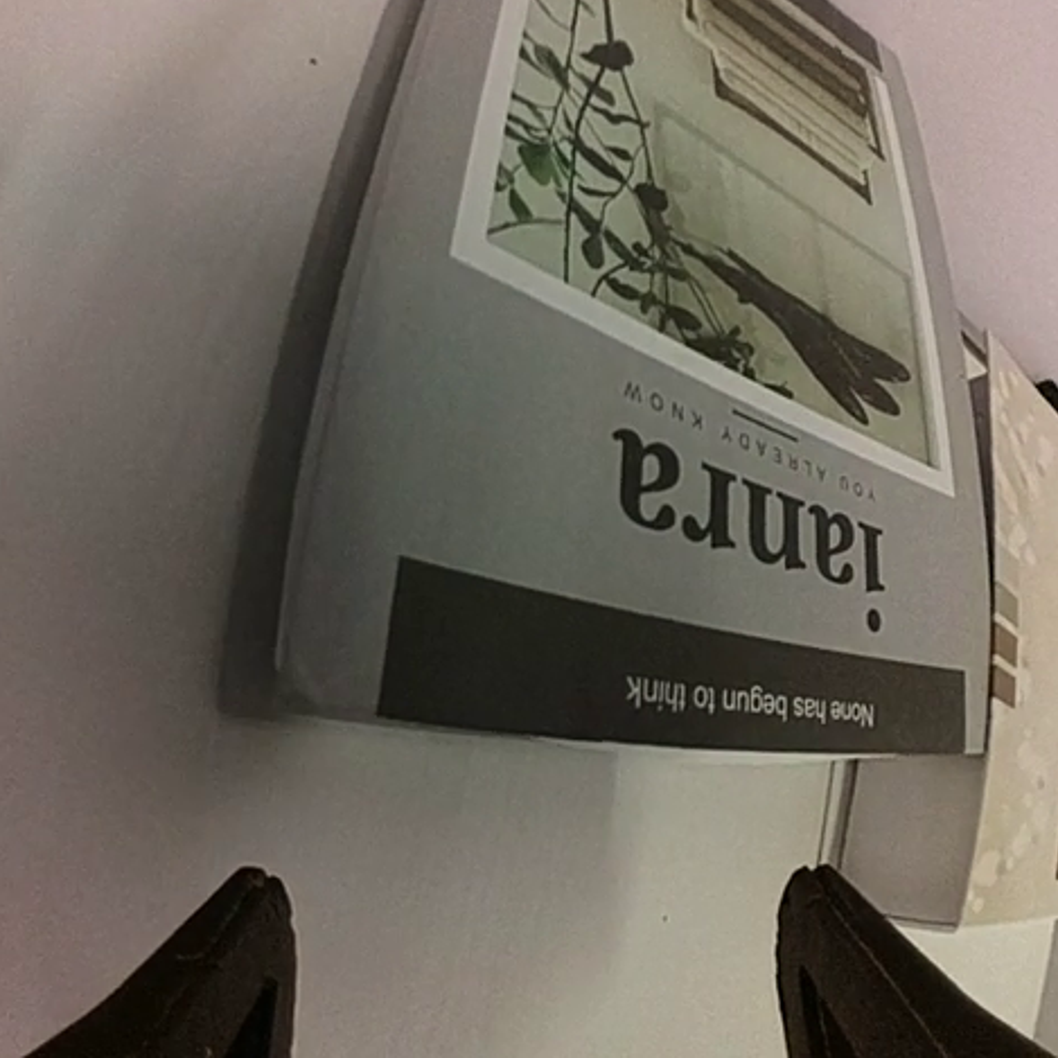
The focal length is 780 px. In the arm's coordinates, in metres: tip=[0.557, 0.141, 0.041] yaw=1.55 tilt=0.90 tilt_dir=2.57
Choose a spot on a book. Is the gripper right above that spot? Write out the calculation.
Book: at (639, 488)
Where the gripper would land: (439, 863)
Offset right in the image ≈ 0.012 m
Offset up in the image ≈ 0.059 m
Image right, in the arm's axes = (cos(yaw), sin(yaw)) = (cos(1.55), sin(1.55)) = (0.021, 1.000)
Image up, in the arm's axes = (-sin(yaw), cos(yaw)) = (-1.000, 0.021)
Move = offset right · image right + offset up · image up = 0.012 · (0.021, 1.000) + 0.059 · (-1.000, 0.021) = (-0.059, 0.013) m
New position = tip + move = (0.557, 0.141) + (-0.059, 0.013) = (0.498, 0.154) m
Length of the move = √((-0.059)² + 0.013²) = 0.060 m
Lined up (within 0.02 m)? 0.060 ≥ 0.02, so no
